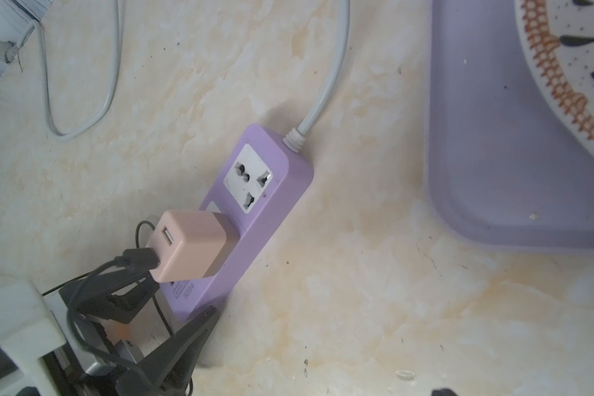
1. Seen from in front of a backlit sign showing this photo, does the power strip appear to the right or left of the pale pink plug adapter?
Right.
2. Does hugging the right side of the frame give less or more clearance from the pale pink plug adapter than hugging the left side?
More.
